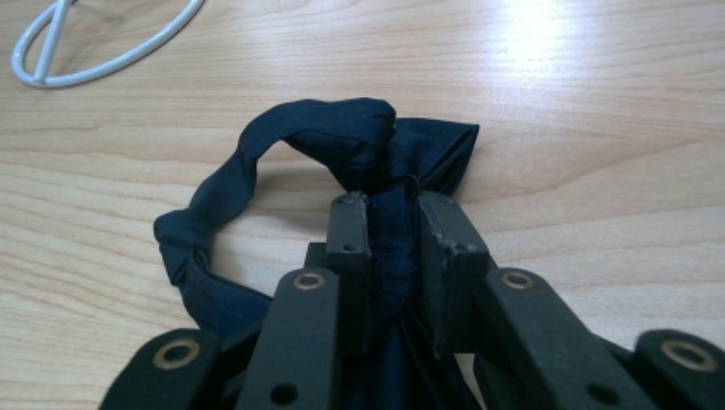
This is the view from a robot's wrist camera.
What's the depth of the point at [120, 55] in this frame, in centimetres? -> 20.6 centimetres
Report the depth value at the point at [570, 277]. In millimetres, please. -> 102 millimetres
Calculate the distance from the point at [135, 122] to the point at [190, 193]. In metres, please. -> 0.064 metres
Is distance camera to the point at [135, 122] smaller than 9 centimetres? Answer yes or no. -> no
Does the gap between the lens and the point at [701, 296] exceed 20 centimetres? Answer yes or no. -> no
